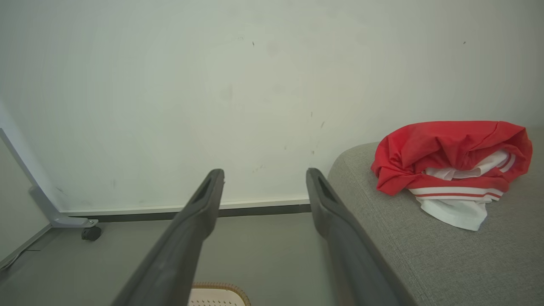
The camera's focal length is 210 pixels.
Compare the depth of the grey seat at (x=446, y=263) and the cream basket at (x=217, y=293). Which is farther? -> cream basket
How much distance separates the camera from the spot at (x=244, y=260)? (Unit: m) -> 0.664
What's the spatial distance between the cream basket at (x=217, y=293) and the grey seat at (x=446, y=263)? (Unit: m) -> 0.428
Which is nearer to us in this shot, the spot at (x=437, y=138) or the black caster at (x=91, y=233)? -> spot at (x=437, y=138)
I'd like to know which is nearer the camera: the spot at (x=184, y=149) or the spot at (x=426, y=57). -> spot at (x=426, y=57)
